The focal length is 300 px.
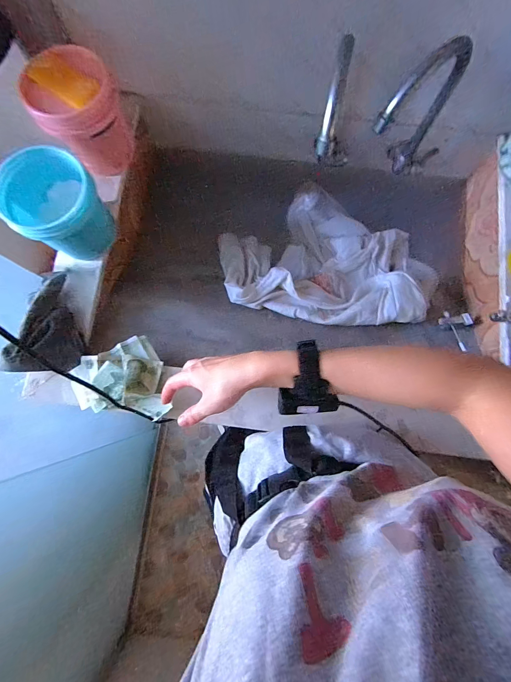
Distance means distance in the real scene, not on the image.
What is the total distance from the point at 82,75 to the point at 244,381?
471 millimetres

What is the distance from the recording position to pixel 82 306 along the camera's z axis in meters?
0.485

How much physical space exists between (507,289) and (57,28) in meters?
0.824

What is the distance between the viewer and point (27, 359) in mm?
427

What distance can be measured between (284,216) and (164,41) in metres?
0.352

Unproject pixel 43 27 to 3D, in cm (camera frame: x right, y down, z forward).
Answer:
(-32.5, -48.0, 46.5)

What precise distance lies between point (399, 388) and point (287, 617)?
0.663 feet

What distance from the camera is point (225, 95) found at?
56.6cm

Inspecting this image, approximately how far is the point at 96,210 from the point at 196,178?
0.890 feet

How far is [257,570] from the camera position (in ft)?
0.647

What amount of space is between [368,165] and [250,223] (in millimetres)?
259

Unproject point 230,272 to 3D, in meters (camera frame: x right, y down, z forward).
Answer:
(-0.051, -0.137, 0.608)

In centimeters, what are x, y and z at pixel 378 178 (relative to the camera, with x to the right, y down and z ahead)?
(24.9, -33.0, 61.6)

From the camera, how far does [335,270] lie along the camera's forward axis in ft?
2.033

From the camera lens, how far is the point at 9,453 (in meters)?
0.533

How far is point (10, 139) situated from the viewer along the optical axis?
802 mm

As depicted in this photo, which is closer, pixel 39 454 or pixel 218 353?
pixel 218 353

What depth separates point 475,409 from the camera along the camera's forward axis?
0.254 meters

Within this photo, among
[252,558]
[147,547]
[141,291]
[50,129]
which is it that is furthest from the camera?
[147,547]

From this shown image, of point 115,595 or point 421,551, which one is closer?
point 421,551

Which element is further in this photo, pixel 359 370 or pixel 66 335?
pixel 66 335

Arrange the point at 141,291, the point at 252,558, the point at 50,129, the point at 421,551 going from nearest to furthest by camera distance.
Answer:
the point at 421,551, the point at 252,558, the point at 50,129, the point at 141,291

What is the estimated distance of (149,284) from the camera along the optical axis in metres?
0.595
